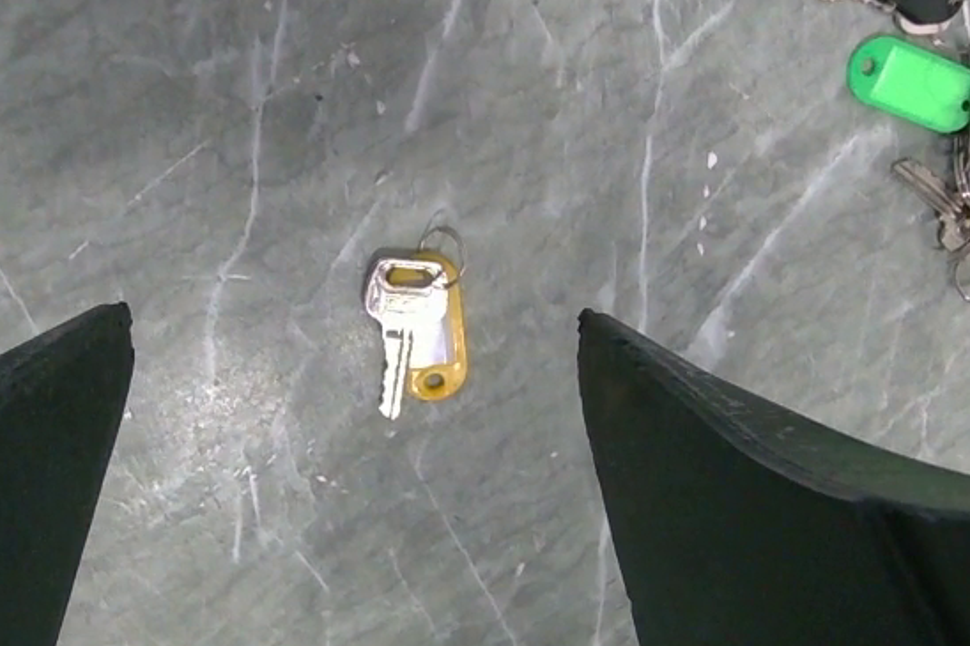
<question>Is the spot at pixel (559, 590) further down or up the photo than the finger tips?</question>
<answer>The spot at pixel (559, 590) is further down in the photo.</answer>
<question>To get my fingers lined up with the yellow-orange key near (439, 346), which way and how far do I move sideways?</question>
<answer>About 2.3 cm to the right.</answer>
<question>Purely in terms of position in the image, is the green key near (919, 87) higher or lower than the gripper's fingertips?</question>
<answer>In the image, the green key near (919, 87) appears higher than the gripper's fingertips.</answer>
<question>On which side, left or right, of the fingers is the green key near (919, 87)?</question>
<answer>Confirmed: right.</answer>
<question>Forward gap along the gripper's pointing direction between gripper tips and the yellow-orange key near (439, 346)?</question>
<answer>The yellow-orange key near (439, 346): 4.5 cm.</answer>
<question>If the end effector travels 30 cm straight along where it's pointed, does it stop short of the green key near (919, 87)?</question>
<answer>Nope.</answer>
